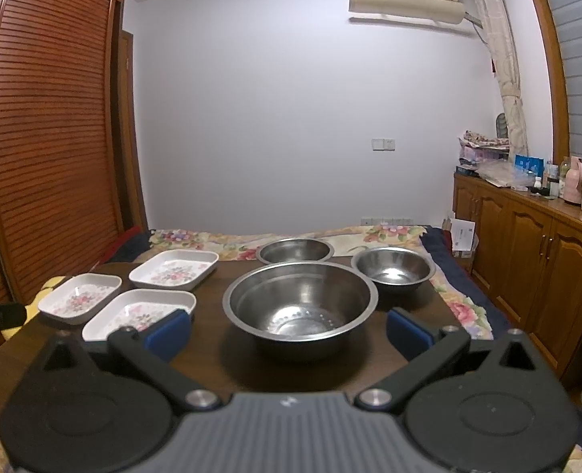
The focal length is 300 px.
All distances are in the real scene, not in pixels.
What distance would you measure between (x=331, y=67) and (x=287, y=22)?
1.649 feet

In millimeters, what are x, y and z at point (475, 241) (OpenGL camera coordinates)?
(1230, -29, -1705)

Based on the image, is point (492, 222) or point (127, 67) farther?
point (127, 67)

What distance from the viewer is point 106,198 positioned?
1.183 meters

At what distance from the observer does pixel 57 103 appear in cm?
79.1

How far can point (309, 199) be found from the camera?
2214 mm

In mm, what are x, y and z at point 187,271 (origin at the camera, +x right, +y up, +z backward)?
(-196, -65, -536)

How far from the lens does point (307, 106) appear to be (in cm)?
200.3

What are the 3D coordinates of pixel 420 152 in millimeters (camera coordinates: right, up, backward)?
(964, 634, -2014)

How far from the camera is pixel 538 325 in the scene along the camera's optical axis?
3.253ft

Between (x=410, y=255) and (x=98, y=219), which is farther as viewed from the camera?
(x=98, y=219)

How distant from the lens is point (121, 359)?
7.1cm

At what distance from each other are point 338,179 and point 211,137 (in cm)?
101.2

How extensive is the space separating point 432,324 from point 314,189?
190.8 cm

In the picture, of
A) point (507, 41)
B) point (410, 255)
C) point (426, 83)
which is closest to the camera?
point (410, 255)

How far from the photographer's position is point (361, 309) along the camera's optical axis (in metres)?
0.326

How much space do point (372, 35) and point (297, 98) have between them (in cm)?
76.7

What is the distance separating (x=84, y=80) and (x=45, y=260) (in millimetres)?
768

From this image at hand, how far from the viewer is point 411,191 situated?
211.2 cm

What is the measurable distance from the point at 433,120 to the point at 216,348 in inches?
87.04

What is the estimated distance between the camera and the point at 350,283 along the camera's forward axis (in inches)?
14.32

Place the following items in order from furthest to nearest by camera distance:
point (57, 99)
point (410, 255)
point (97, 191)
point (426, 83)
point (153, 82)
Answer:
point (153, 82)
point (426, 83)
point (97, 191)
point (57, 99)
point (410, 255)

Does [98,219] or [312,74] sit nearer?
[98,219]
